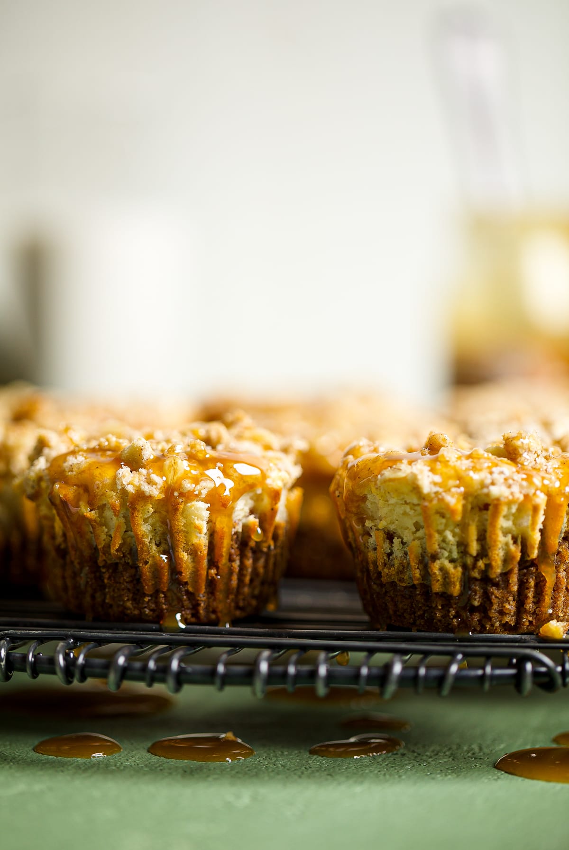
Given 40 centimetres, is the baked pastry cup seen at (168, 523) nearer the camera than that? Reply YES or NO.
YES.

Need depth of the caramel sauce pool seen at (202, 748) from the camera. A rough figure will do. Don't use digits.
Thirty-two centimetres.

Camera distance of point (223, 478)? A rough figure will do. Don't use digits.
Thirty-four centimetres.

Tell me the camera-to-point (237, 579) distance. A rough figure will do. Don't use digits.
Thirty-five centimetres.

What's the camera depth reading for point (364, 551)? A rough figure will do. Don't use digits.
Thirty-four centimetres.

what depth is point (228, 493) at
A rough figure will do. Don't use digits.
Thirty-four centimetres.

